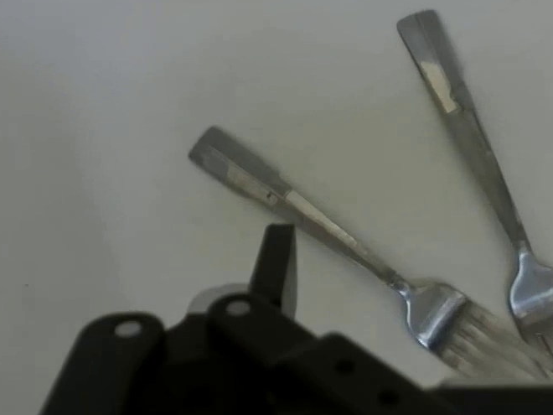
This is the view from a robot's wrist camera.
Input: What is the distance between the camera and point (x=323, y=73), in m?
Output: About 0.293 m.
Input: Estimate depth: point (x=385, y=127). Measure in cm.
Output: Looks like 28.4 cm.
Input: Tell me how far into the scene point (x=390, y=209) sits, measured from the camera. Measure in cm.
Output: It's roughly 27.6 cm from the lens.
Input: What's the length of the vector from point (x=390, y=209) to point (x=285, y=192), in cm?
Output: My estimate is 4.9 cm.
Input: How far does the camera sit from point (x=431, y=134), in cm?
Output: It's about 28.0 cm away.
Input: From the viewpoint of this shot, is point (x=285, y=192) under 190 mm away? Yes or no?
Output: No
